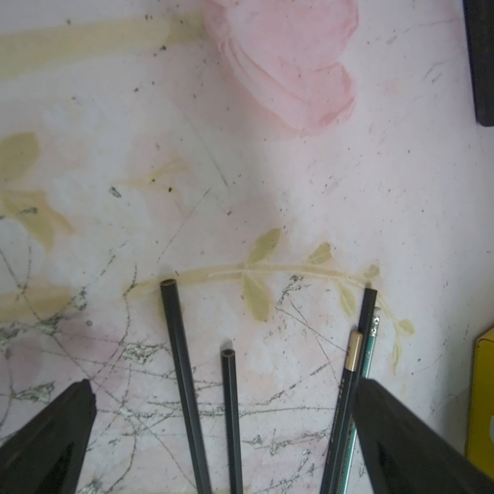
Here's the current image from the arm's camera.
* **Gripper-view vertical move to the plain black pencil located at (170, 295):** Up
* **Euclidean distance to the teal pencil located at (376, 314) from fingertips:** 161 millimeters
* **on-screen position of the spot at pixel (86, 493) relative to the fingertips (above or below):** Below
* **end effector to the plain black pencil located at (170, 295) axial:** 37 millimeters
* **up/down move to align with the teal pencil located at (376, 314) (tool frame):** 52 millimeters down
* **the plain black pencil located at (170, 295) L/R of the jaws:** Left
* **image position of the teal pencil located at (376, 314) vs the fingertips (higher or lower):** Higher
